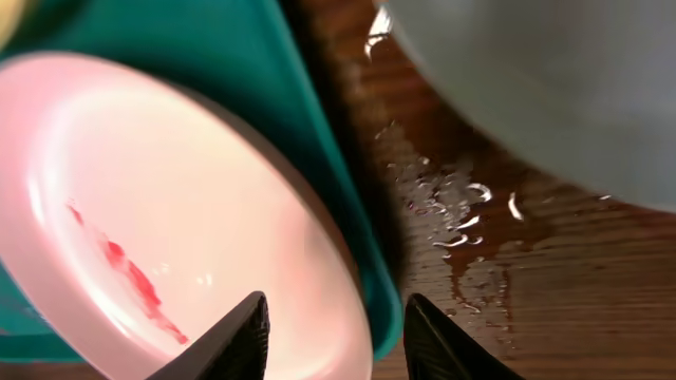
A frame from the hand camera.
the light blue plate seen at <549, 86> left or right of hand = right
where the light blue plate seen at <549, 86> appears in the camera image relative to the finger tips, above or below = above
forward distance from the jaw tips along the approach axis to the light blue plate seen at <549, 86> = 2.3 centimeters
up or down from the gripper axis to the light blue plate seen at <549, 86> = up
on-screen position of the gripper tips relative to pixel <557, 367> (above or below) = above
